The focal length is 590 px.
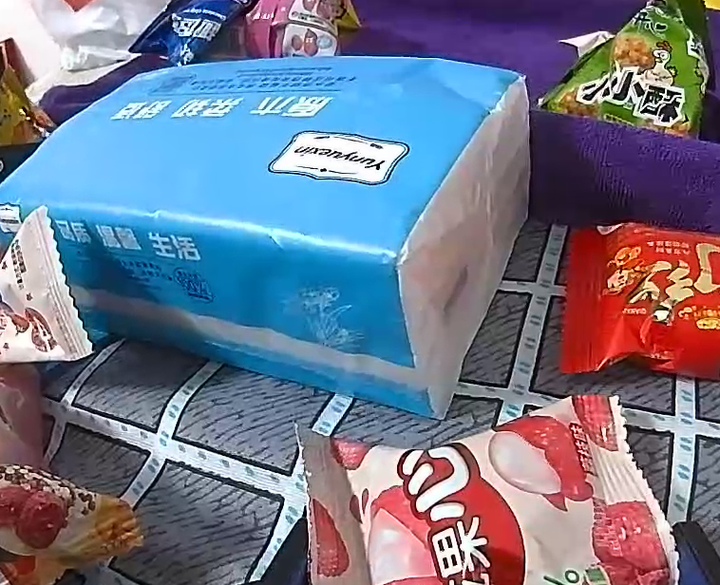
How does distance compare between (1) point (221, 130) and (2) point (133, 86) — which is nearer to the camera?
(1) point (221, 130)

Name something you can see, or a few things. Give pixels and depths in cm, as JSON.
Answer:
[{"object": "red packet", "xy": [696, 315], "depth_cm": 12.1}, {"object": "blue tissue pack", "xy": [259, 230], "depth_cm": 11.4}]

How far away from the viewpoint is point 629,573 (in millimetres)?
87

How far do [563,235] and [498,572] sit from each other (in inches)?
4.65

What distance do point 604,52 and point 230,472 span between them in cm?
19.9

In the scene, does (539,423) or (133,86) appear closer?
(539,423)

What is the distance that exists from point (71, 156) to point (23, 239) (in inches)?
1.44

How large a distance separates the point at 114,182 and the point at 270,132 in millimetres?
43

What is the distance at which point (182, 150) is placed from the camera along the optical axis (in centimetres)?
14.1

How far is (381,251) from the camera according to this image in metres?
0.102

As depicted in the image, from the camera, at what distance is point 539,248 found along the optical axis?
0.176 m

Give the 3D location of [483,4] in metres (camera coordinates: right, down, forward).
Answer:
(0.066, -0.182, 0.330)

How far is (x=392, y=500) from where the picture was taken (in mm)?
104

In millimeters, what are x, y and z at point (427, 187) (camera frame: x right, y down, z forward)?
(12, -20, 111)

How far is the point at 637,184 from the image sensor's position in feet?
0.511

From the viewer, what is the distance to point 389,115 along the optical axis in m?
0.131

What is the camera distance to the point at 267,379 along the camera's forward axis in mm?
154

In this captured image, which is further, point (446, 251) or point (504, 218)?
point (504, 218)
